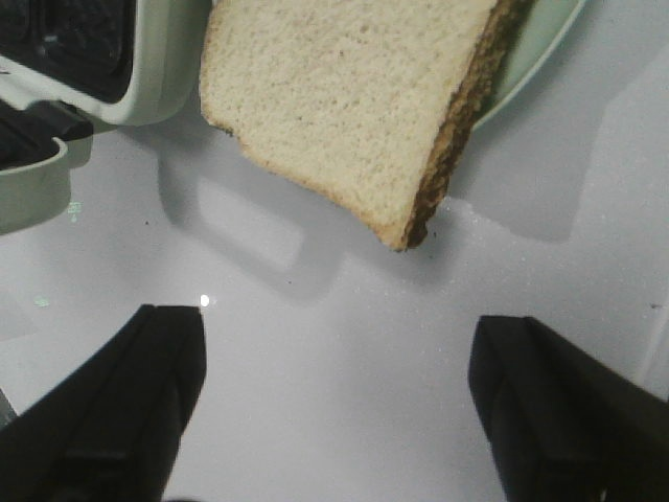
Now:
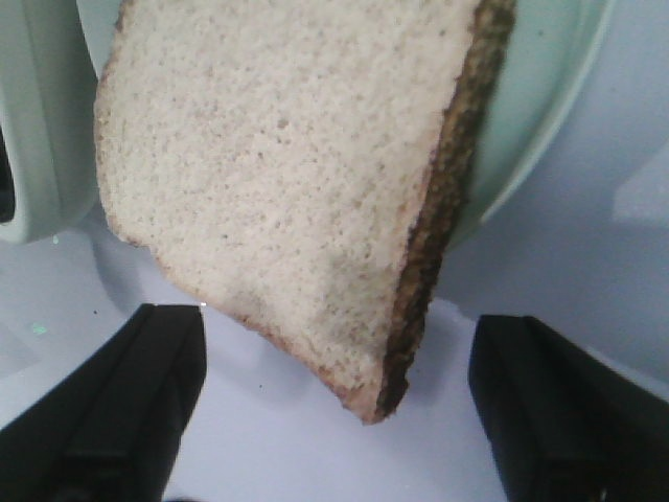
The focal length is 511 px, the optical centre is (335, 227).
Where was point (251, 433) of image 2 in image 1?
[269, 330]
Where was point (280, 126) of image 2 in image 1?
[362, 30]
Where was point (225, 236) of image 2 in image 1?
[299, 118]
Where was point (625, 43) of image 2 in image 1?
out of view
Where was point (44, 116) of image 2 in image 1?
[167, 20]
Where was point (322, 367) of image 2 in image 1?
[364, 212]
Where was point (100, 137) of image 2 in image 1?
[209, 40]
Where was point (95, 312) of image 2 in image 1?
[147, 223]
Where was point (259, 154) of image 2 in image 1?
[341, 52]
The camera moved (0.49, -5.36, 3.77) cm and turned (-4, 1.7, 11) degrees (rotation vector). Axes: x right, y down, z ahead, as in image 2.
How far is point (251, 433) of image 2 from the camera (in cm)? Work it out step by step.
Same point in image 1: (269, 330)
Lens distortion: small
Corrected for the turn = (269, 330) rotated by (4, -1.7, -11) degrees = (272, 306)
Shift in y = 306 - 433 = -127 px
Pixels from centre = 306 - 227 = 79 px
Depth = (focal length * move down - pixels from centre * move ahead) / shift = (511 * (-5.36) - 79 * 3.77) / (-127) = (-2738.96 - 297.83) / (-127) = -3036.79 / (-127) = 23.9 cm
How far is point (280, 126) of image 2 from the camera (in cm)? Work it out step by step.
Same point in image 1: (362, 30)
Lens distortion: small
Corrected for the turn = (362, 30) rotated by (4, -1.7, -11) degrees = (305, -12)
Shift in y = -12 - 126 = -138 px
Pixels from centre = -12 - 227 = -239 px
Depth = (focal length * move down - pixels from centre * move ahead) / shift = (511 * (-5.36) - (-239) * 3.77) / (-138) = (-2738.96 - (-901.03)) / (-138) = -1837.93 / (-138) = 13.3 cm
